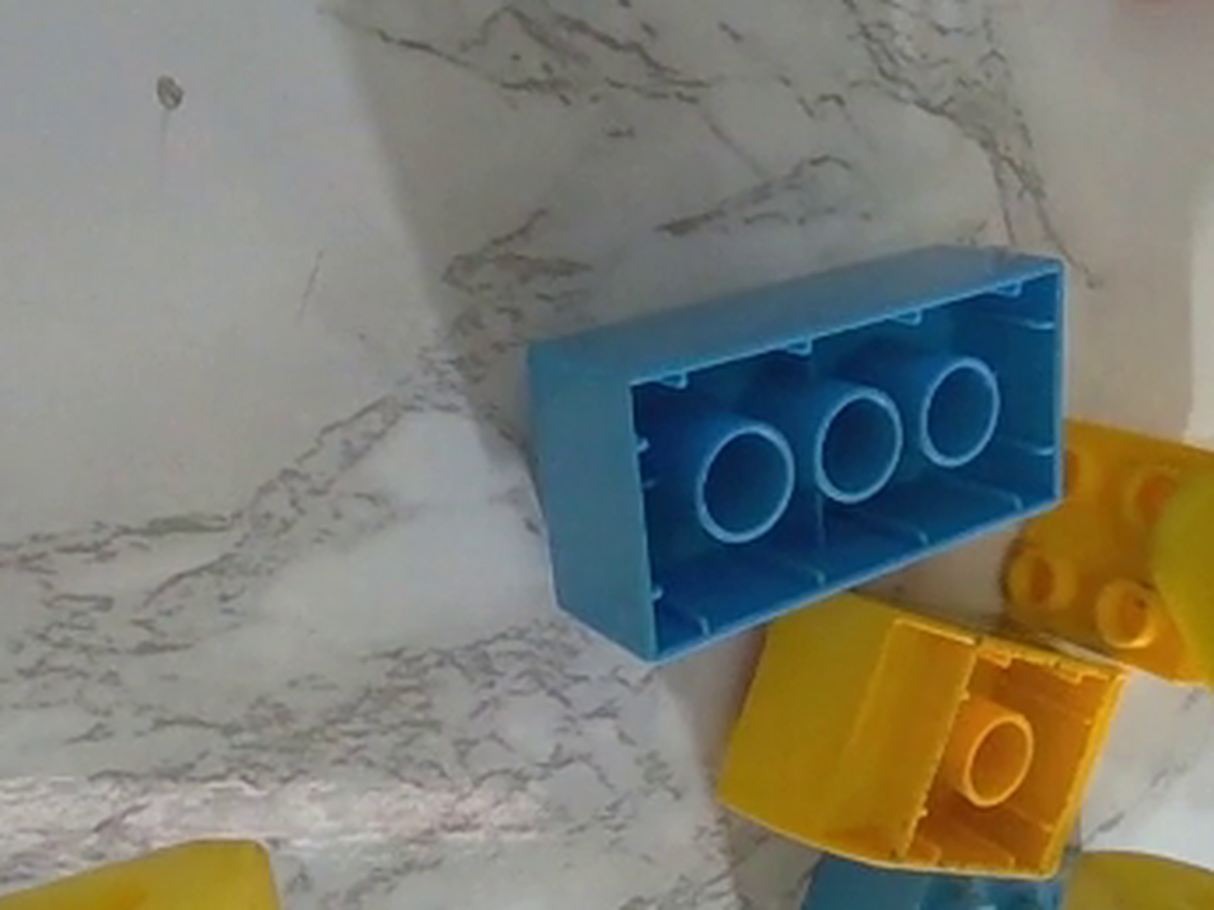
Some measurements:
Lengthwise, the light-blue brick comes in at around 2.6 in.
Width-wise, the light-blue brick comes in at 1.4 in.
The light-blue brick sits 6.0 in from the camera.
